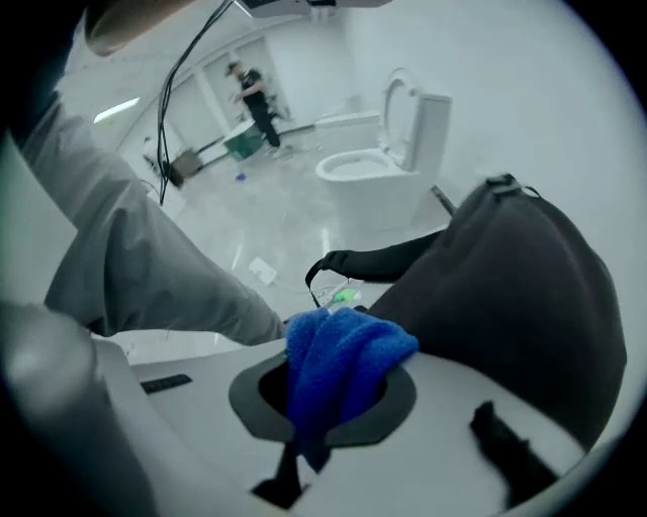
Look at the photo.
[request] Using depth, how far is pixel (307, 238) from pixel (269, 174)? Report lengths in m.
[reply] 1.2 meters.
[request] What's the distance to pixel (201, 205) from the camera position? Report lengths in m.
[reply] 1.6 meters.
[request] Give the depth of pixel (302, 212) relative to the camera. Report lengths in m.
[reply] 1.1 meters.
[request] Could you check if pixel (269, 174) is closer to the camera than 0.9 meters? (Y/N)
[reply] N.
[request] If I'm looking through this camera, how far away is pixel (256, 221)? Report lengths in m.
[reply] 1.2 meters.
